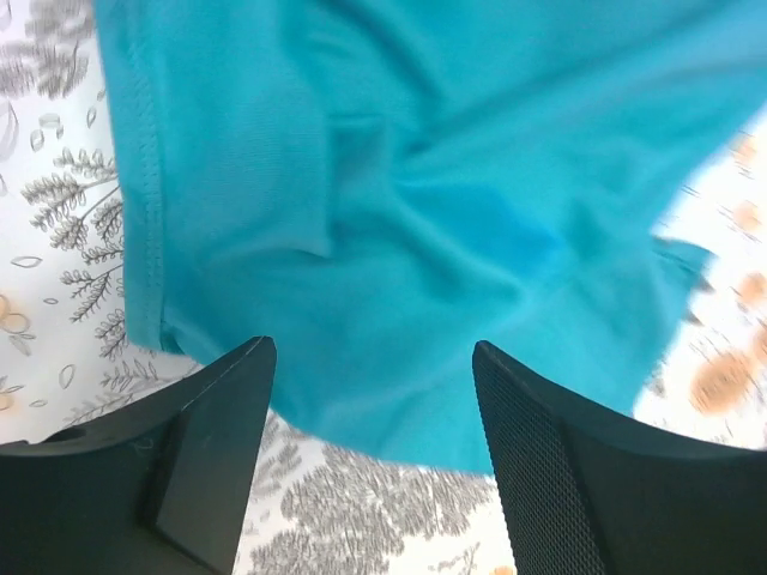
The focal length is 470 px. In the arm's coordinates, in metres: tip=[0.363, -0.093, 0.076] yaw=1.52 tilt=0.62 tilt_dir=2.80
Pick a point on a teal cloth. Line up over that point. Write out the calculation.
Teal cloth: at (376, 185)
Going straight down, the gripper lands at: (346, 298)
Gap right in the picture ≈ 0.009 m
Gap up in the picture ≈ 0.048 m
Picture right, in the arm's axes = (cos(yaw), sin(yaw)) = (cos(1.52), sin(1.52)) = (0.051, 0.999)
Picture up, in the arm's axes = (-sin(yaw), cos(yaw)) = (-0.999, 0.051)
Move = gap right × picture right + gap up × picture up = 0.009 × (0.051, 0.999) + 0.048 × (-0.999, 0.051) = (-0.047, 0.011) m
Target = tip + move = (0.363, -0.093) + (-0.047, 0.011) = (0.316, -0.082) m
Distance to move = √((-0.047)² + 0.011²) = 0.048 m
Lined up before moving (within 0.02 m)? 0.048 ≥ 0.02, so no
